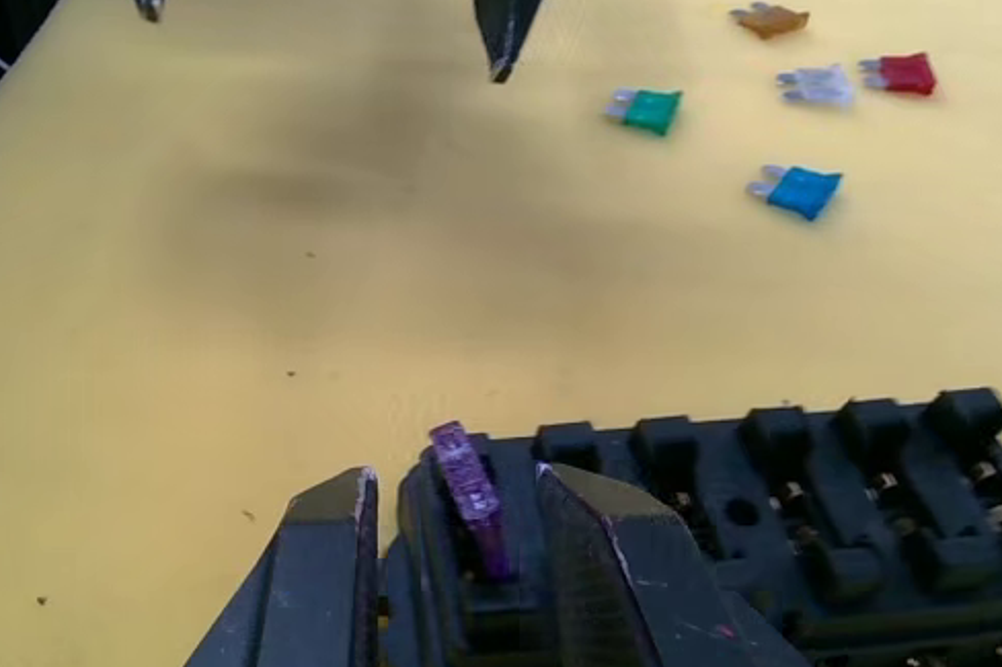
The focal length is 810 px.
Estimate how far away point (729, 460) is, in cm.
13.1
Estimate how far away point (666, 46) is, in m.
0.260
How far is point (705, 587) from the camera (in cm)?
7.2
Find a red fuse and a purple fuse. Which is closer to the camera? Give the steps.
Red fuse: at (910, 72), depth ≈ 25.0 cm
Purple fuse: at (477, 499), depth ≈ 11.3 cm
Depths: 11.3 < 25.0
Answer: purple fuse
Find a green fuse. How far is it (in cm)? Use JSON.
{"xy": [645, 109], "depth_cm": 22.9}
